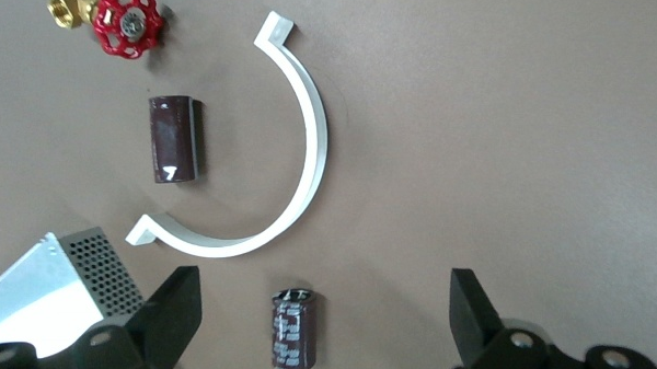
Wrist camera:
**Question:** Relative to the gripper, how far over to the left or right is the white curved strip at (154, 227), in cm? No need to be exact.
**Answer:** 13cm left.

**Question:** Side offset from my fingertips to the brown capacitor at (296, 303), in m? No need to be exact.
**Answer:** 0.03m left.

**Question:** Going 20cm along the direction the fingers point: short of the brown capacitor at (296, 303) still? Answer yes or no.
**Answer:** No.

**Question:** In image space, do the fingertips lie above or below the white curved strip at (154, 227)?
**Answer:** Below.

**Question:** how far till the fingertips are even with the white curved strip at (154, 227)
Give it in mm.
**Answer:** Roughly 136mm.

